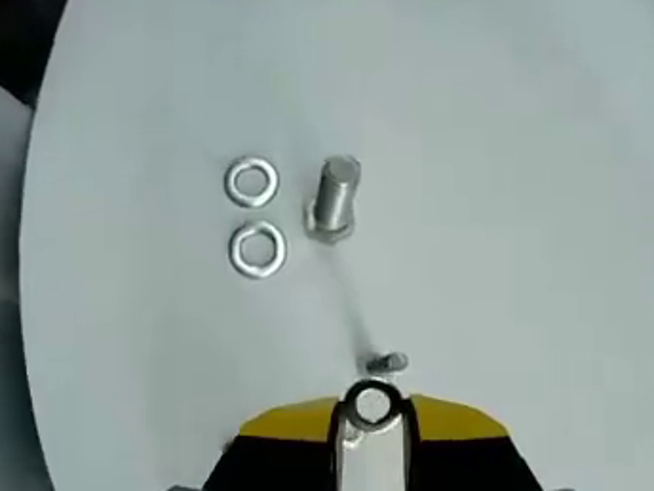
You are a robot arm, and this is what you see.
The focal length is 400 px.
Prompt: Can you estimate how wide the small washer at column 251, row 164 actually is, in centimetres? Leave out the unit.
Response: 3.6

